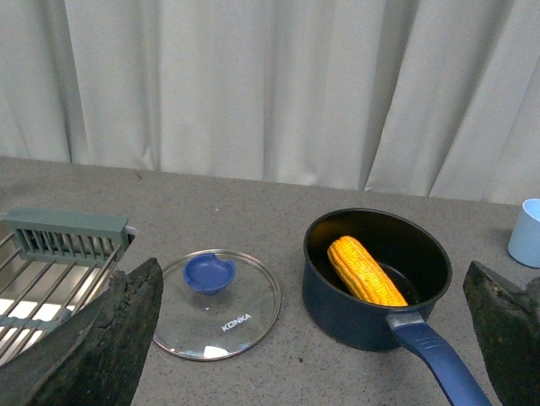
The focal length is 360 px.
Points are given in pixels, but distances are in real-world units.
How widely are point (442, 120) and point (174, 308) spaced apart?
1.751ft

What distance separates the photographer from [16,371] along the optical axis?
0.061 meters

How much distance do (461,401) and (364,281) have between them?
0.166 metres

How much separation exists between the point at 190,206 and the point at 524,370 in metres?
0.592

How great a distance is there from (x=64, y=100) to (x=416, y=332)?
2.332 feet

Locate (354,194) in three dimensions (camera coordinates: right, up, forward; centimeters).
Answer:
(16.1, 1.7, 69.4)

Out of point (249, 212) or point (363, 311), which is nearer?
point (363, 311)

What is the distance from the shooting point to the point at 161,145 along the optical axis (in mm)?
704

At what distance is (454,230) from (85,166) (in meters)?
0.710

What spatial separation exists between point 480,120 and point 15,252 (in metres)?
0.807

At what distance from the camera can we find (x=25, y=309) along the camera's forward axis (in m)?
0.522

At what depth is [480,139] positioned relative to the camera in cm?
61.3

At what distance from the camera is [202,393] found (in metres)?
0.359

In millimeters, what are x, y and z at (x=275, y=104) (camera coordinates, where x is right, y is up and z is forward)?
(9, 175, 645)

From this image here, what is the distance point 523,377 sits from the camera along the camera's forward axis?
76mm

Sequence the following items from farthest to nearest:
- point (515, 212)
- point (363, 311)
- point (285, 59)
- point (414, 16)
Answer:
point (515, 212), point (285, 59), point (414, 16), point (363, 311)

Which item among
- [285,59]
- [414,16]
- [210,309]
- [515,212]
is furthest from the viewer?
[515,212]

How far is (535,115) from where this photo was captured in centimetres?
60.1

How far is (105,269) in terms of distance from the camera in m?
0.564

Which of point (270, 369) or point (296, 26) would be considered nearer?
point (270, 369)

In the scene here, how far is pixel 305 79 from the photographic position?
609 mm

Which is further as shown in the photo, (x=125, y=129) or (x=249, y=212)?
(x=125, y=129)

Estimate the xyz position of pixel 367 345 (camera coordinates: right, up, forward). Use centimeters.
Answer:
(10.8, -15.8, 39.8)
